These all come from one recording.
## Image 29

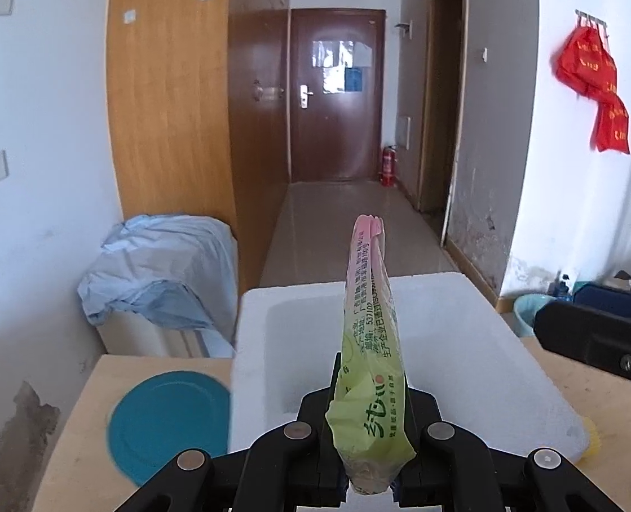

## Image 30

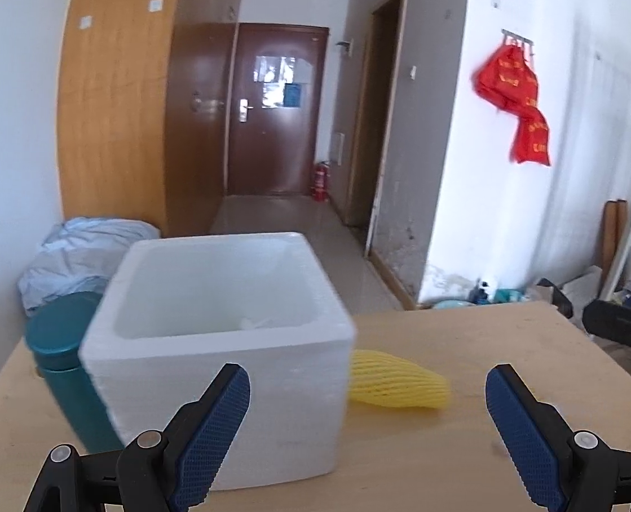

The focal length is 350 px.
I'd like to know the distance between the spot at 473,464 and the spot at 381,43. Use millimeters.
2921
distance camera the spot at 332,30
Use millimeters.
3317
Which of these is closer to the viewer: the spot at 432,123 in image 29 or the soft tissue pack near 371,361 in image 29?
soft tissue pack near 371,361 in image 29
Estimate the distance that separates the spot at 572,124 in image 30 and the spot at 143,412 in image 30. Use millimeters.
2142
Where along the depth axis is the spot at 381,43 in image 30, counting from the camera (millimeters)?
2413
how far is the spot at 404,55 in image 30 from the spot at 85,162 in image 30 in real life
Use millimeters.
1866
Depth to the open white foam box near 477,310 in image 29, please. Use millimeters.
221
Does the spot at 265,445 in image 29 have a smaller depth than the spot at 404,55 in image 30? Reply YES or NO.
YES
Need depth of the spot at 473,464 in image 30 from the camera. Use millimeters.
261
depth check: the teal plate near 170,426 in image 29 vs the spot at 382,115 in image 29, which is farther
spot at 382,115 in image 29
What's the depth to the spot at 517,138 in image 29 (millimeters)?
1304
